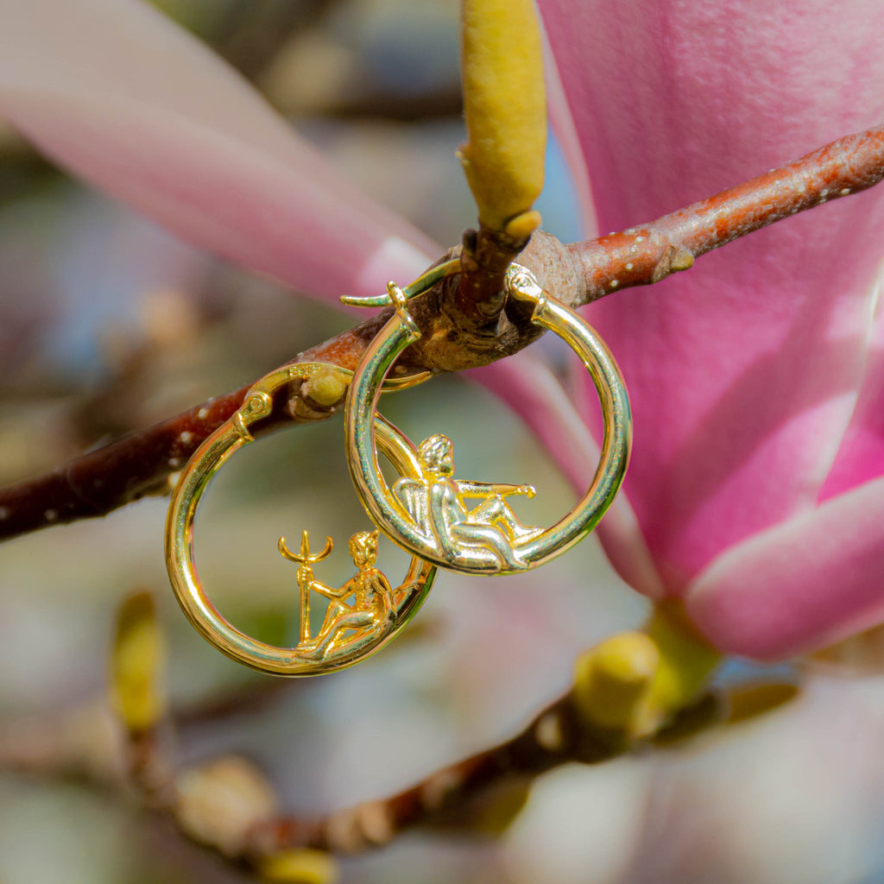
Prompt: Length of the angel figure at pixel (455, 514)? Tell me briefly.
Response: Estimated 0.012 m.

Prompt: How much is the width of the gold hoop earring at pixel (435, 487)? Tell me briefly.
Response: It measures about 0.024 m.

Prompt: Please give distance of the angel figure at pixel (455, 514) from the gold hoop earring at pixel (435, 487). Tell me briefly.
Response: Roughly 0.003 m in a straight line.

